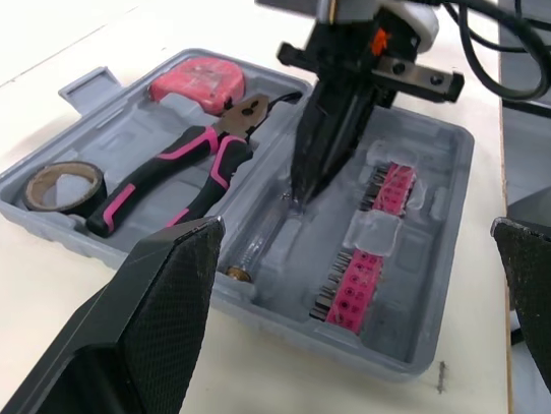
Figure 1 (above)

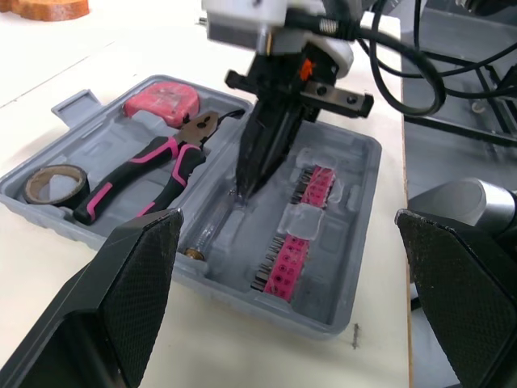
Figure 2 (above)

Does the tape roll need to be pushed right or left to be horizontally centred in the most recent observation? right
